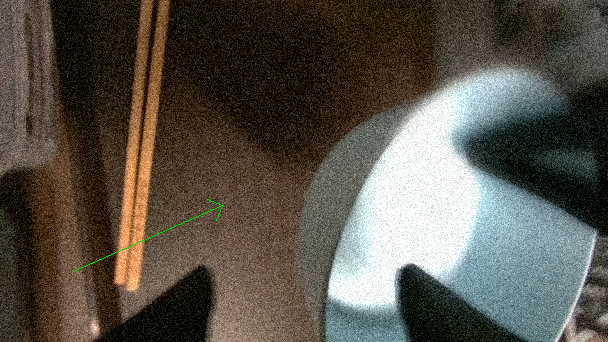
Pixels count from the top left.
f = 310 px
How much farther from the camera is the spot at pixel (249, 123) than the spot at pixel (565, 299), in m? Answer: 0.103
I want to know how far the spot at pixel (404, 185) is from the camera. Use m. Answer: 0.141
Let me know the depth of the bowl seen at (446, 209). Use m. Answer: 0.153
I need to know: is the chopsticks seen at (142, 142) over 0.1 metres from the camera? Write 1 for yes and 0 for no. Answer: 1
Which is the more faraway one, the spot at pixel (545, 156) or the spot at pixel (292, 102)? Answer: spot at pixel (292, 102)
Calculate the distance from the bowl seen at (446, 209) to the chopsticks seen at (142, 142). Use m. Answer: 0.191
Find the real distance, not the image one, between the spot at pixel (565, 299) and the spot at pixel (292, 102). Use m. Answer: 0.208
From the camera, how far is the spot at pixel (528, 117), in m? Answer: 0.117
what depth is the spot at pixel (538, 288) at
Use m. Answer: 0.143
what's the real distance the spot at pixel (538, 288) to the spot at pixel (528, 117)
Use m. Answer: 0.083
